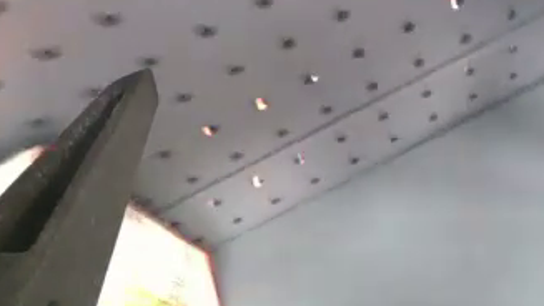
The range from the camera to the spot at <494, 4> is 24 cm.
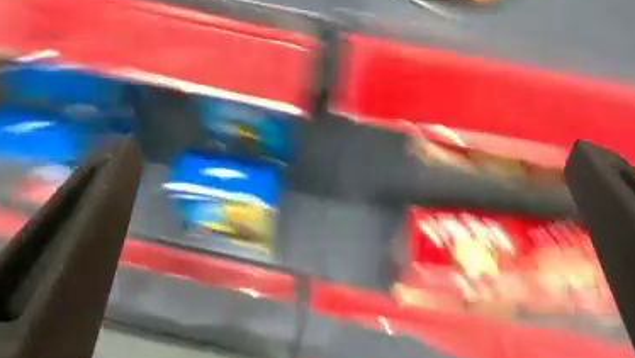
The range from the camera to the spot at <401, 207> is 63 cm.
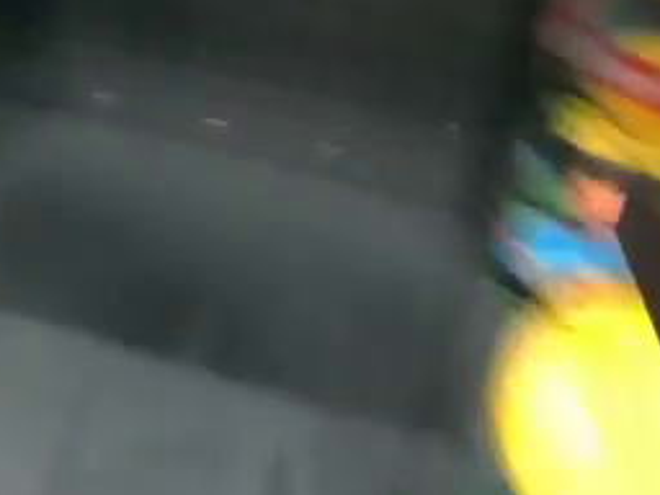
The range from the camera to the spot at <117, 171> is 50 cm.
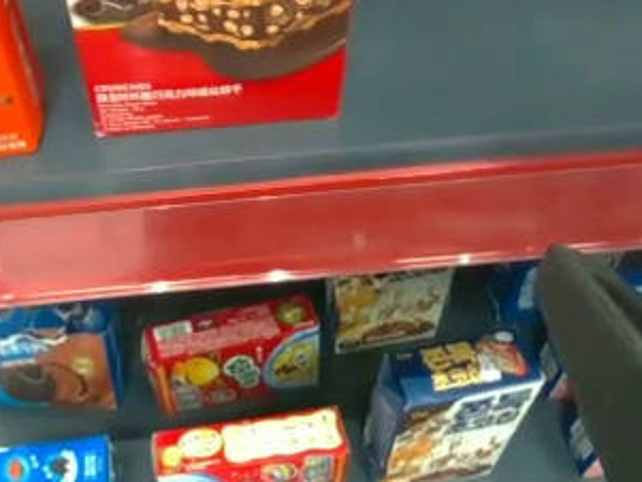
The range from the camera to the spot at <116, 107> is 26 cm.
